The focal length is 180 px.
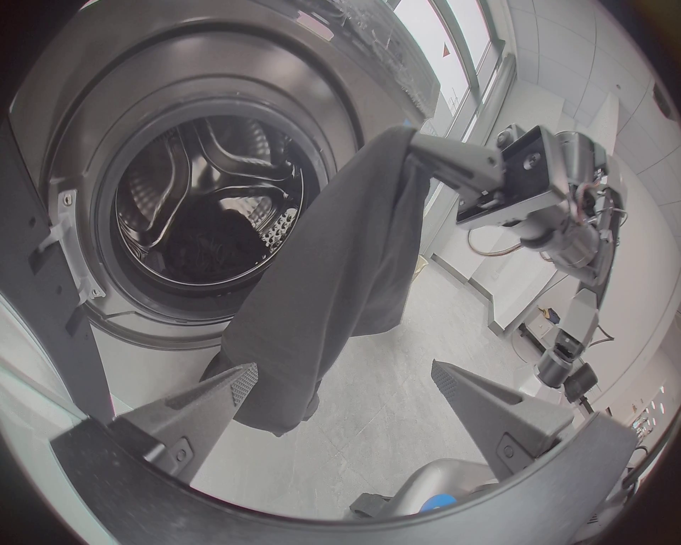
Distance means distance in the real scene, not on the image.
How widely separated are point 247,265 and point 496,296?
2664 millimetres

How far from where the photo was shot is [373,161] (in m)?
0.10

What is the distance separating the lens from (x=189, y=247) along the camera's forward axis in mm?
344

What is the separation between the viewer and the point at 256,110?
0.13 m

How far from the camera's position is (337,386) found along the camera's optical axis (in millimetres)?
567

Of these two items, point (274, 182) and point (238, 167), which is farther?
point (274, 182)

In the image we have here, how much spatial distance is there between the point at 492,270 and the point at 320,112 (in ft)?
9.28

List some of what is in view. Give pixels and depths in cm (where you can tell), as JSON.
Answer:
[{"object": "drum", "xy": [205, 241], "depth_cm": 36.0}, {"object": "cloth", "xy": [341, 278]}]

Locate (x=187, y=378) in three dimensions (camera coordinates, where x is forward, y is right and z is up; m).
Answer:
(0.291, -0.330, -0.229)

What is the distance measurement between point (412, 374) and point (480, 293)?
2222 millimetres

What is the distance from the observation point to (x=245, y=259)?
391 mm

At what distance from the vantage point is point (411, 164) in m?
0.11

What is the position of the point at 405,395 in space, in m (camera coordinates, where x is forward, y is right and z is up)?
(0.618, 0.257, -0.484)

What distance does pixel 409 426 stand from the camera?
512 mm

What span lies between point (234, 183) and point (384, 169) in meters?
0.45

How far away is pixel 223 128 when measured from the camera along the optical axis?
301mm

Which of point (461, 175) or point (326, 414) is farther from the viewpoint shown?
point (326, 414)

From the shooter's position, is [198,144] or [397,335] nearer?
[198,144]
